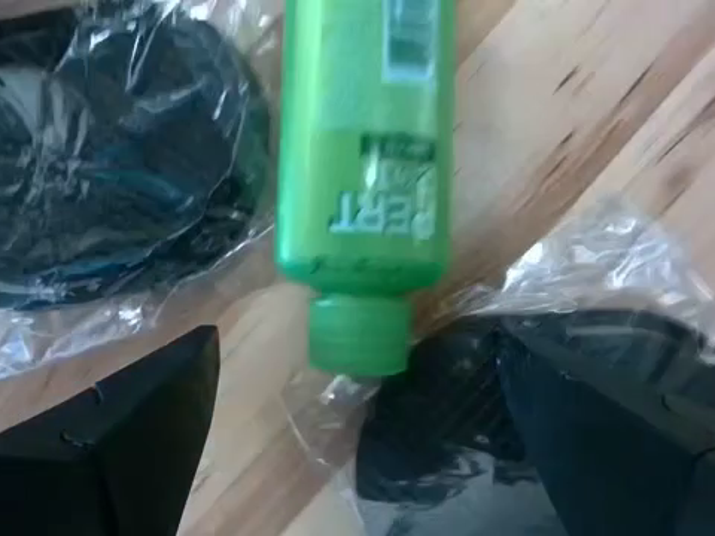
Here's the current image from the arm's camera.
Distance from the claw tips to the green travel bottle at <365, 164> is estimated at 4.3 cm.
